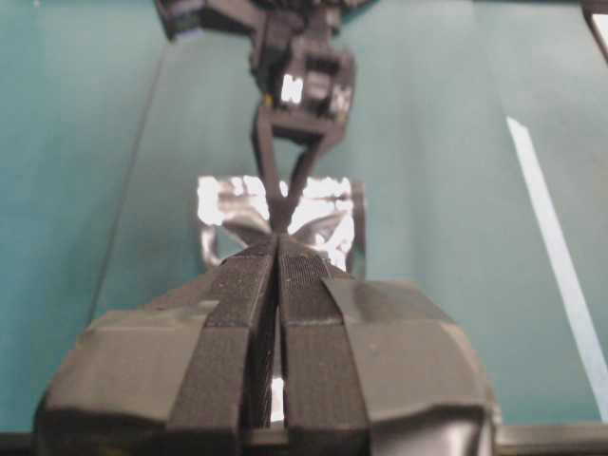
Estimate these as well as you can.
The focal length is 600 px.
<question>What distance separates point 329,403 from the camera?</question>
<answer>The estimated depth of point 329,403 from the camera is 0.069 m.</answer>
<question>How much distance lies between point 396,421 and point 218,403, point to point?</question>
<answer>The segment joining point 396,421 and point 218,403 has a length of 0.020 m.</answer>
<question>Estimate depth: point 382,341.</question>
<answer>Point 382,341 lies at roughly 0.077 m from the camera.</answer>
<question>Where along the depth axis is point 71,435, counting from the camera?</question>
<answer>The depth of point 71,435 is 0.065 m.</answer>
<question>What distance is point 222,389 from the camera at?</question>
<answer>The z-distance from the camera to point 222,389 is 0.070 m.</answer>
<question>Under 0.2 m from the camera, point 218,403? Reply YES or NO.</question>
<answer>YES</answer>
